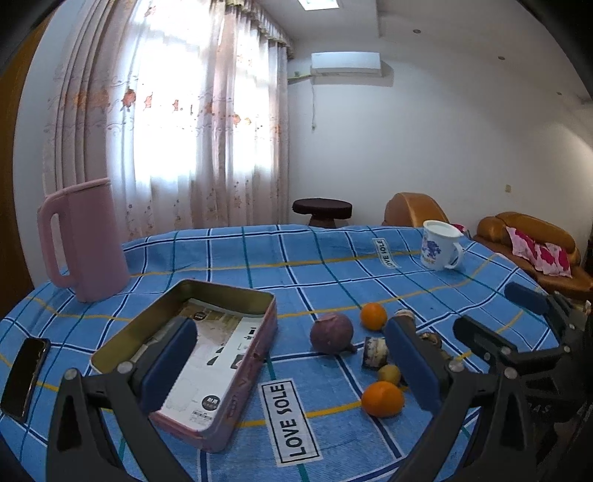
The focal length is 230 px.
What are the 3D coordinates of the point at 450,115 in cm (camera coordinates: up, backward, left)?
(158.3, -173.9, -184.6)

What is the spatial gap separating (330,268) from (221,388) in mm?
315

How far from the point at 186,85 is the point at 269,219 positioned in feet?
5.01

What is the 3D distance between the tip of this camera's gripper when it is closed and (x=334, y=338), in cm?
11.8

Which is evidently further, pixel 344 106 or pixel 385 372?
pixel 344 106

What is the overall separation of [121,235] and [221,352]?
0.97 m

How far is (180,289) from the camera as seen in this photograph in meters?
0.30

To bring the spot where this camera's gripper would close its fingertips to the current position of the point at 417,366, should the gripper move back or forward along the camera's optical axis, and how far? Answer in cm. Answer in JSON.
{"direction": "back", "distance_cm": 6.1}

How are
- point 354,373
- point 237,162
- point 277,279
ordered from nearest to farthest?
point 354,373 < point 277,279 < point 237,162

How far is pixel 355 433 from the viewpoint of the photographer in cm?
14.5

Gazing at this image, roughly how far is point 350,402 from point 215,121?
5.219ft

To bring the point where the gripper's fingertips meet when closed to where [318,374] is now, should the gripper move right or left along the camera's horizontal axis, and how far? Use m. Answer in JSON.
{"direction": "right", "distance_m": 0.031}

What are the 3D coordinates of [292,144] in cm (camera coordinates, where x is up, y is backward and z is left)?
(129.9, -249.1, -2.7)

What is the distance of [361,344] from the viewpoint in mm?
258

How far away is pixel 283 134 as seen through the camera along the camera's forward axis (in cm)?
224.6

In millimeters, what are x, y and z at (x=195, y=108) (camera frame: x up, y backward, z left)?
(920, -1126, 599)

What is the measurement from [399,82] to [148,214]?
2768 millimetres

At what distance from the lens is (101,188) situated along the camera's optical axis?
0.28m

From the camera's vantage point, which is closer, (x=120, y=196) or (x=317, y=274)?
(x=317, y=274)

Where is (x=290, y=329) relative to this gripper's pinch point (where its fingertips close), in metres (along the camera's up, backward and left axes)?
(-0.065, -0.156, -0.001)

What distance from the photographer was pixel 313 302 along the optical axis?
343 millimetres

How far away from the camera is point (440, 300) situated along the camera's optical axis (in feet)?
1.08

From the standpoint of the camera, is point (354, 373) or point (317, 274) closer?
point (354, 373)

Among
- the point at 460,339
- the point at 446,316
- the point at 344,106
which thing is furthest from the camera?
the point at 344,106

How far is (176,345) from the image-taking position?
84 mm

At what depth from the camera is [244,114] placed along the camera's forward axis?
5.309 feet

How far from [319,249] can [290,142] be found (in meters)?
2.40
